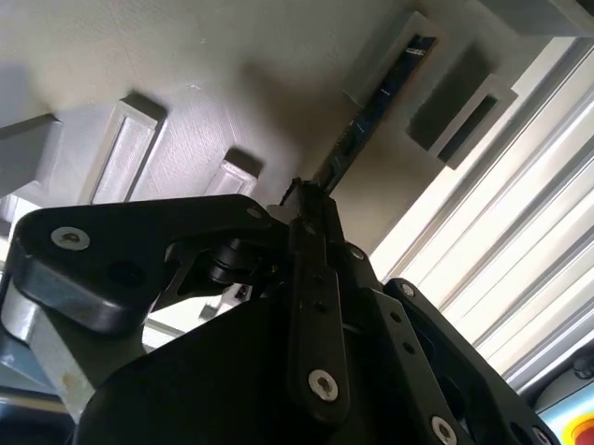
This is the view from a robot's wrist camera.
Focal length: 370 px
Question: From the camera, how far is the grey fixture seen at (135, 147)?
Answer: Depth: 15.8 centimeters.

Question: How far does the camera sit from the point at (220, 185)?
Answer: It's 16.6 centimeters away.

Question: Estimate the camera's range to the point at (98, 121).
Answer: Looks like 15.8 centimeters.

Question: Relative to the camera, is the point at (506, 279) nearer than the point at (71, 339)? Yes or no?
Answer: no

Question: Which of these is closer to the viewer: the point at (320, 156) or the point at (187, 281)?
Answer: the point at (187, 281)

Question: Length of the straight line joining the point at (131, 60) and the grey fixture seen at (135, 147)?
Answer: They're about 3.5 centimeters apart.

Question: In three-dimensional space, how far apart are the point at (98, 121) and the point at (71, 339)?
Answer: 12.4 centimeters

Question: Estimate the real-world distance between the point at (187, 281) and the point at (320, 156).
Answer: Approximately 9.2 centimeters.

